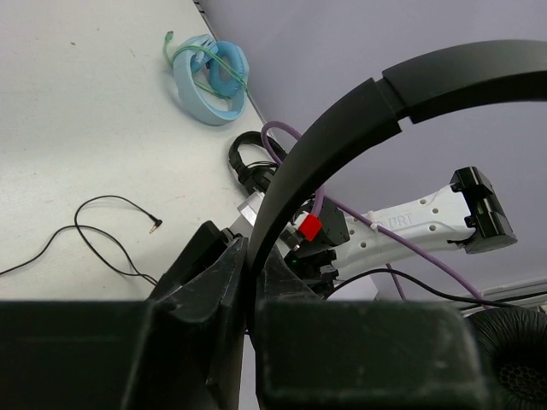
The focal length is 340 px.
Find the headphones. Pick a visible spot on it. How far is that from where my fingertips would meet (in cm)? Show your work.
Where the fingertips would meet: at (254, 246), depth ≈ 14.9 cm
Headphones: at (198, 51), depth ≈ 67.1 cm
Forward = object depth − fingertip depth = 67.1 − 14.9 = 52.2 cm
Right of the fingertips ≈ -13.2 cm
Down from the fingertips ≈ -33.2 cm
Distance = √(forward² + right² + down²) = √(52.2² + (-13.2)² + (-33.2)²) = 63.3 cm
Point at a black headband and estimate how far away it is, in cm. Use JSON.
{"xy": [438, 83], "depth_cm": 7.1}
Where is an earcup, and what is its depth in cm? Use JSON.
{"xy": [509, 335], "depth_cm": 15.3}
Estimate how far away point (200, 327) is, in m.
0.05
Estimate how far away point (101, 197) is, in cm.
51.0
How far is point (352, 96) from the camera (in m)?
0.08
